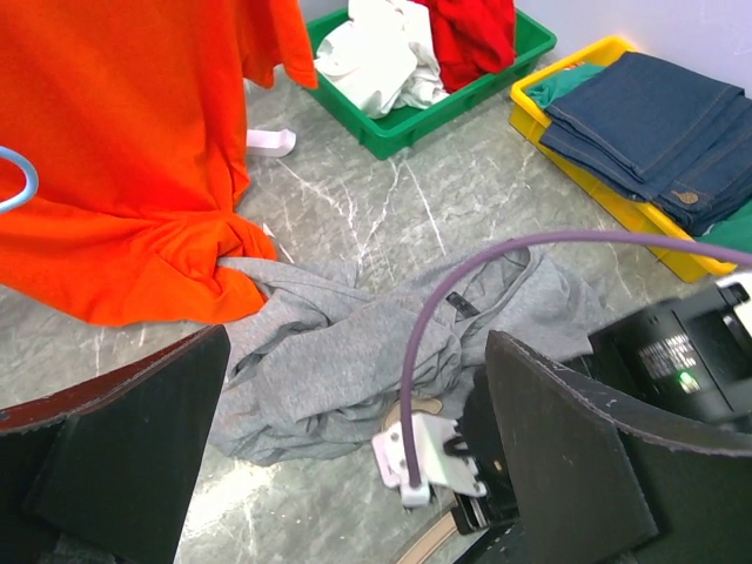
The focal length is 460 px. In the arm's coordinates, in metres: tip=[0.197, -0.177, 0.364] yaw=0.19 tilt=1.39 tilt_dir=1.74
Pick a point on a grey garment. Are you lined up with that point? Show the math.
Grey garment: pixel (314, 367)
Where the gripper would land if lowered vertically: (332, 473)
Offset right in the image: about -0.024 m
Offset up in the image: about 0.083 m
Image right, in the arm's axes = (cos(yaw), sin(yaw)) = (cos(0.19), sin(0.19)) = (0.982, 0.189)
Image up, in the arm's axes = (-sin(yaw), cos(yaw)) = (-0.189, 0.982)
Move = offset right * image right + offset up * image up = -0.024 * (0.982, 0.189) + 0.083 * (-0.189, 0.982) = (-0.039, 0.077) m
Target = tip + move = (0.197, -0.177) + (-0.039, 0.077) = (0.158, -0.100) m
Length of the move = sqrt((-0.039)^2 + 0.077^2) = 0.086 m
Lined up (within 0.02 m)? 0.086 >= 0.02, so no
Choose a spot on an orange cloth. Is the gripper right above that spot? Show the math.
Orange cloth: pixel (123, 102)
Where the gripper would land if lowered vertically: (332, 473)
Offset right in the image: about -0.206 m
Offset up in the image: about 0.279 m
Image right, in the arm's axes = (cos(yaw), sin(yaw)) = (cos(0.19), sin(0.19)) = (0.982, 0.189)
Image up, in the arm's axes = (-sin(yaw), cos(yaw)) = (-0.189, 0.982)
Move = offset right * image right + offset up * image up = -0.206 * (0.982, 0.189) + 0.279 * (-0.189, 0.982) = (-0.255, 0.235) m
Target = tip + move = (0.197, -0.177) + (-0.255, 0.235) = (-0.058, 0.058) m
Length of the move = sqrt((-0.255)^2 + 0.235^2) = 0.347 m
Lined up (within 0.02 m)? 0.347 >= 0.02, so no
